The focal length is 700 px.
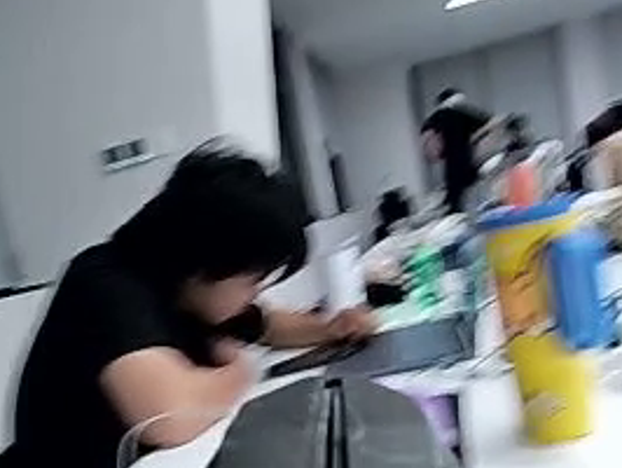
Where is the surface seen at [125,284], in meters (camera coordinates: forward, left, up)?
(1.040, 0.272, -0.076)

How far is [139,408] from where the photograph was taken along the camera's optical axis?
90.4cm

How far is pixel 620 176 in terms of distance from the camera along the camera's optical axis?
192mm

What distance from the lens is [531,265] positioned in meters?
0.596

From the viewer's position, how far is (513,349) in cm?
61.5

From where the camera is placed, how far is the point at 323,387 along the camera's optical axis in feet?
0.298

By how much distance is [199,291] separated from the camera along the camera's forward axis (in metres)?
1.102

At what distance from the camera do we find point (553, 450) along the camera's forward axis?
1.957ft

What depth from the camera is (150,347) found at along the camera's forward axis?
97.3cm

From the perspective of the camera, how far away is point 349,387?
8.8 centimetres
